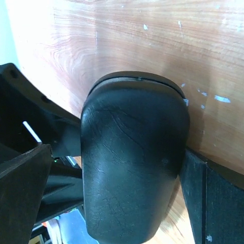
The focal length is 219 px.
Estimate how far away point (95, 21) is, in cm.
19.5
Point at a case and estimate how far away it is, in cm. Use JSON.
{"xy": [132, 157], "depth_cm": 12.4}
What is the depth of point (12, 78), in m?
0.174
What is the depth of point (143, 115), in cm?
11.3
